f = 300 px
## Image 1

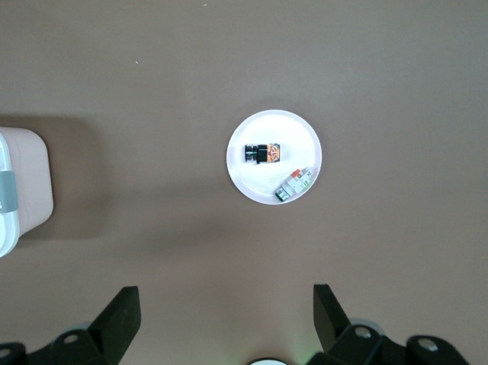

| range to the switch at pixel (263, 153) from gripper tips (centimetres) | 41.5 |
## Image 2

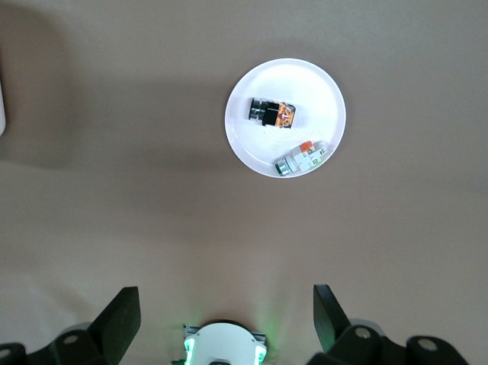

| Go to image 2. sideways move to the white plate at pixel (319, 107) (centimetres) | right 12.9 |
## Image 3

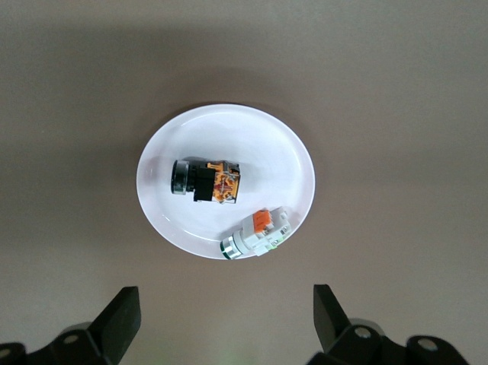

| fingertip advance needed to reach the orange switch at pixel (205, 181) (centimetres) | 13.2 |
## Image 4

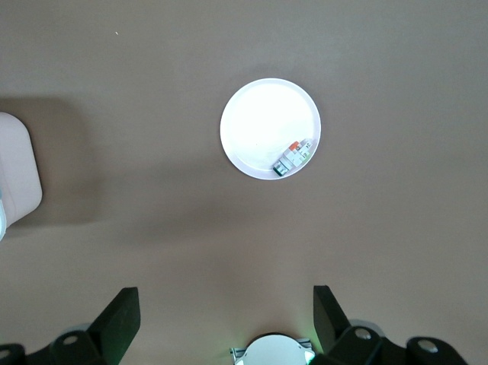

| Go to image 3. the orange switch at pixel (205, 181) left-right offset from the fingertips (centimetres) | left 2.7 |
